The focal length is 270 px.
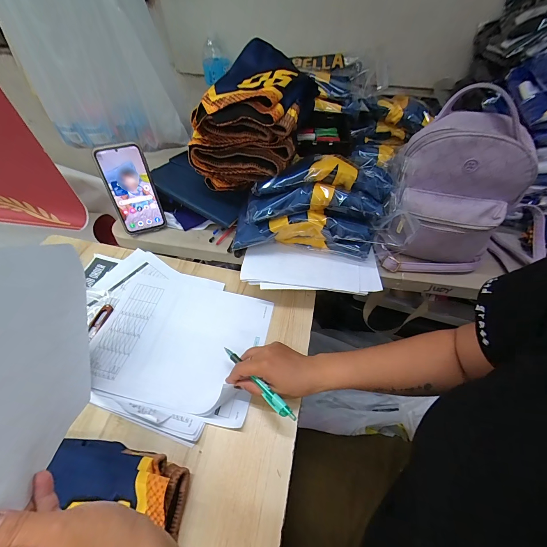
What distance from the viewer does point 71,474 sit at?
1.019 ft

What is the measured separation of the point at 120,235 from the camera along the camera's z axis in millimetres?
573

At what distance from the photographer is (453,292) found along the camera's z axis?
497 mm

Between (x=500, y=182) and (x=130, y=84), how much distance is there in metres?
0.663

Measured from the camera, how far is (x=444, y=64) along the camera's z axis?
0.838m

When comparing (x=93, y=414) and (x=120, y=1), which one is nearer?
(x=93, y=414)

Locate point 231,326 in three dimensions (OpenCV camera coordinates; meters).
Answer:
(-0.075, 0.095, 0.486)

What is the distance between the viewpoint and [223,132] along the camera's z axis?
0.476 meters

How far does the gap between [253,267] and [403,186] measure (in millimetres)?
294

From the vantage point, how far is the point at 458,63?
88.1cm

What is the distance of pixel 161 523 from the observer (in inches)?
11.06

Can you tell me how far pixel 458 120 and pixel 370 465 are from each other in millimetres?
522

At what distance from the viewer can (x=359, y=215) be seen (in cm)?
48.9

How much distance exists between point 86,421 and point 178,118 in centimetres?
57.9

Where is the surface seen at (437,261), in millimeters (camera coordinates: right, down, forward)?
(309, -22, 514)

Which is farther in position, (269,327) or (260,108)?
(269,327)

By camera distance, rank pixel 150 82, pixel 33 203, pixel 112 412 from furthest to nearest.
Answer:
pixel 33 203
pixel 150 82
pixel 112 412

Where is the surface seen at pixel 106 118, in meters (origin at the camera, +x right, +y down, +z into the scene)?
(-0.345, -0.321, 0.564)

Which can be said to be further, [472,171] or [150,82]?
[150,82]

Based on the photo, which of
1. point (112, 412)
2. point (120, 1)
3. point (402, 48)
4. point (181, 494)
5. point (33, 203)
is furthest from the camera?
point (33, 203)

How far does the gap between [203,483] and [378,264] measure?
43.9 cm

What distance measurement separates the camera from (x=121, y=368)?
1.403 ft

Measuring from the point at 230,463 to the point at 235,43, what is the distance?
98.4cm
